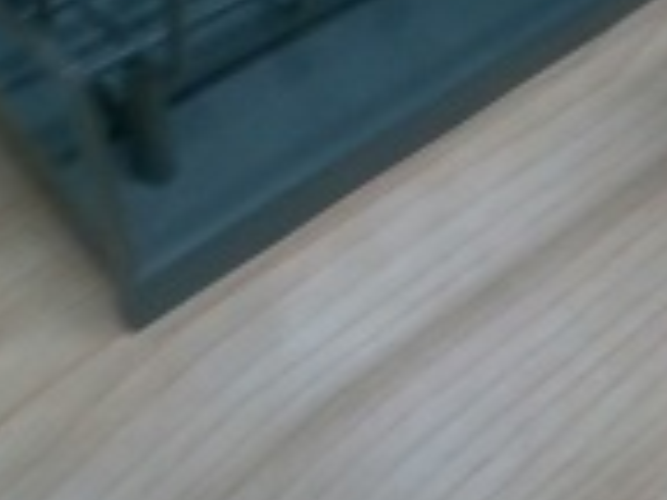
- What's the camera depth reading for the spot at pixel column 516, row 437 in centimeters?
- Approx. 18.0cm
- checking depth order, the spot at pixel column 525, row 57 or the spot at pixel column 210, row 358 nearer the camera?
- The spot at pixel column 210, row 358
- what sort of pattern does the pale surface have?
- it has long, streaky wood-grain lines running diagonally.
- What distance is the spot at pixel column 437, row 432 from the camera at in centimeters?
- Approx. 18.0cm
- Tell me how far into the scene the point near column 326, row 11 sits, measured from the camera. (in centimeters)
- Approx. 22.2cm
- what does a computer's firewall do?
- filters network traffic
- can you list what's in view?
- there's a dark tray-like object with thin wire-like bars, sitting on a light wood-look surface.
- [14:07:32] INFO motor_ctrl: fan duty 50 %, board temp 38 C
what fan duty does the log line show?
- 50 %
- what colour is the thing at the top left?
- dark bluish-grey
